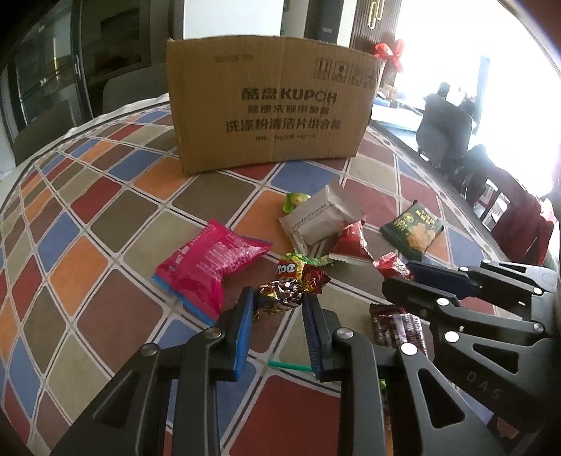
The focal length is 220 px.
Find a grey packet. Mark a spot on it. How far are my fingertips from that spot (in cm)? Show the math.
Where the fingertips would meet: at (277, 294), depth ≈ 13.1 cm
Grey packet: at (320, 218), depth ≈ 15.5 cm
Forward = object depth − fingertip depth = 15.5 − 13.1 = 2.4 cm
Right of the fingertips ≈ 3.2 cm
Down from the fingertips ≈ -5.0 cm
Distance = √(forward² + right² + down²) = √(2.4² + 3.2² + (-5.0)²) = 6.4 cm
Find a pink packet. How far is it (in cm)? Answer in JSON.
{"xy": [210, 267], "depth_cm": 12.7}
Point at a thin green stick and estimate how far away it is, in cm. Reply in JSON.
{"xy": [289, 367], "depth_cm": 11.5}
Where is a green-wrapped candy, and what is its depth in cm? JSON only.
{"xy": [294, 267], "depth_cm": 13.6}
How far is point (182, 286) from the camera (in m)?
0.126
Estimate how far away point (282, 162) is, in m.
0.251
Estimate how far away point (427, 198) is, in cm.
24.7
